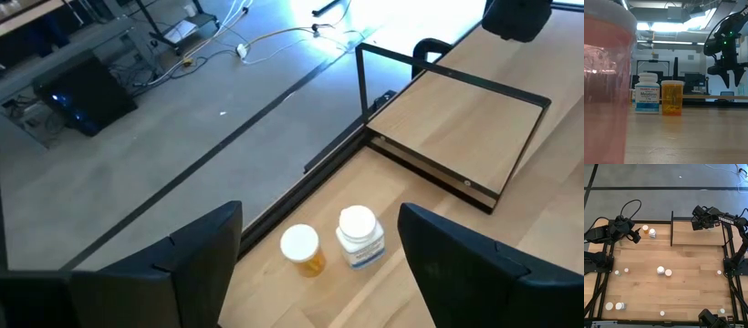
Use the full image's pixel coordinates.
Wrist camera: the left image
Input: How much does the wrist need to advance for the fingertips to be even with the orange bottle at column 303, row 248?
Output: Roughly 18.5 centimetres.
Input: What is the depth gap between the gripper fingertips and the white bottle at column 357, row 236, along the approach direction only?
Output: Roughly 16.8 centimetres.
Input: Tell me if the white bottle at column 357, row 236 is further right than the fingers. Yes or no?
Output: Yes.
